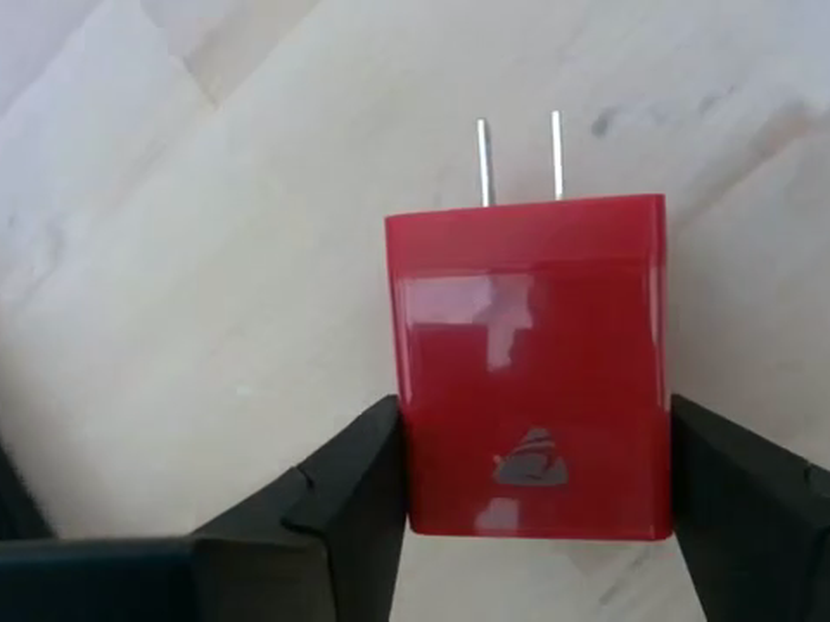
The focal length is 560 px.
the red plug block at [528, 389] breadth: 4.3cm
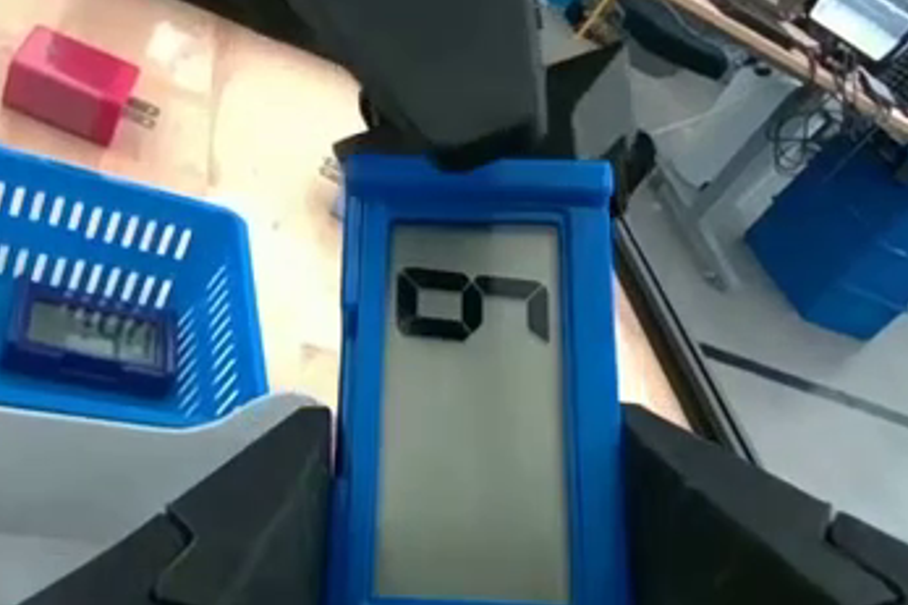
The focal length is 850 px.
the grey display at [472, 449] breadth: 2.0cm
